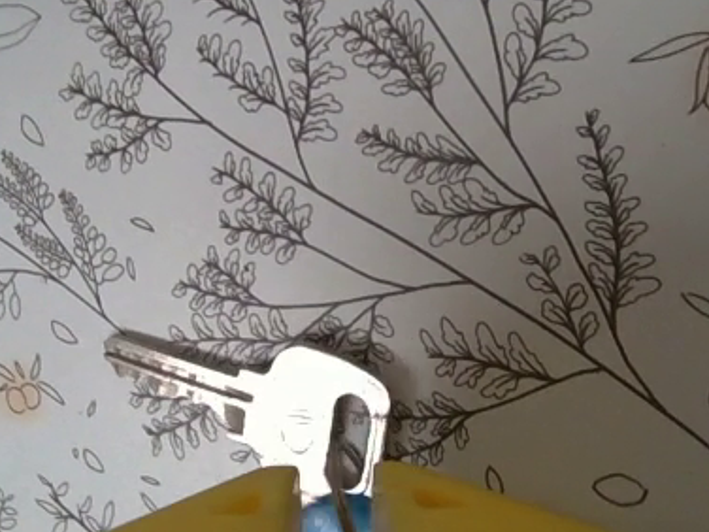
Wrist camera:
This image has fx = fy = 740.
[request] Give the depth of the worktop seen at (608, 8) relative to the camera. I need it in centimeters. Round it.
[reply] 9 cm
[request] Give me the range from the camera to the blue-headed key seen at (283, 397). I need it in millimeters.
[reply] 115 mm
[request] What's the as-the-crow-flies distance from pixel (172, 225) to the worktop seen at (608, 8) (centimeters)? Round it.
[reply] 7 cm
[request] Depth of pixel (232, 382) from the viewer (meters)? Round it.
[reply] 0.12 m
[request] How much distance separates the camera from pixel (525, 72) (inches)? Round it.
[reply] 4 in
